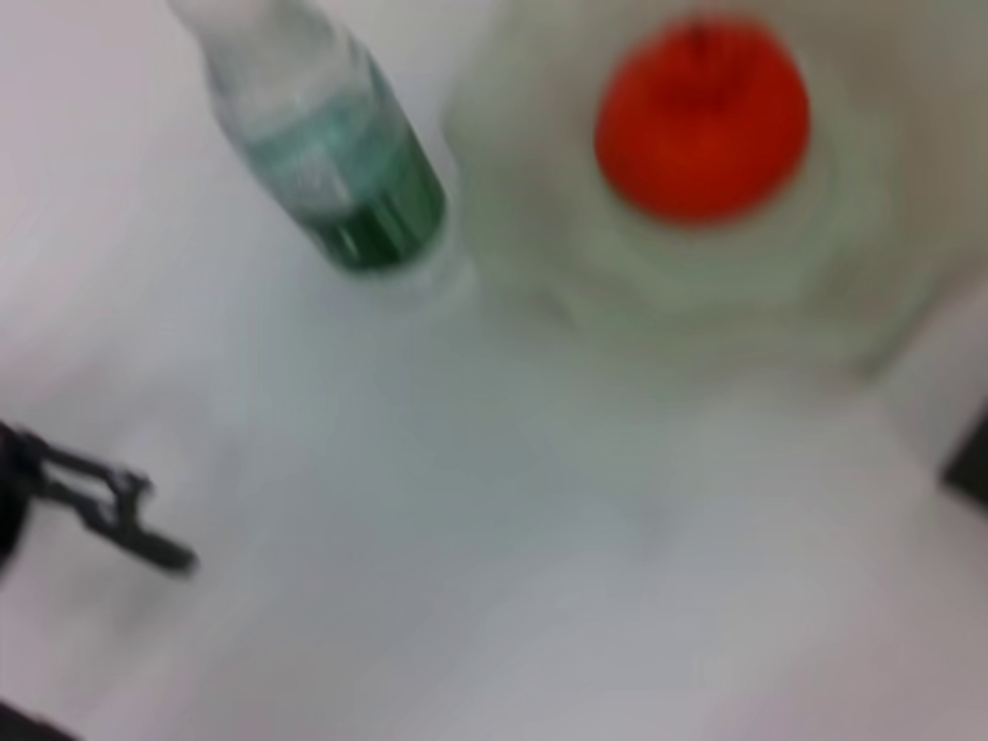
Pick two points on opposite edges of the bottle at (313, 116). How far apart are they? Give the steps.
Actual span ≈ 5.7 cm
Endpoints: (244, 160), (381, 75)
Apparent span = √((381 − 244)² + (160 − 75)²) = 161 px
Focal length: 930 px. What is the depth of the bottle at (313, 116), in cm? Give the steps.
Distance = focal length × actual span / apparent span = 930 × 5.7 / 161 = 32.9 cm
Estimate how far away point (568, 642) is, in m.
0.336
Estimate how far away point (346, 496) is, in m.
0.380
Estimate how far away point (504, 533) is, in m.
0.357
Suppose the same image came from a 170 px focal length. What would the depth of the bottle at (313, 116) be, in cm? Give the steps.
Distance = focal length × actual span / apparent span = 170 × 5.7 / 161 = 6.0 cm
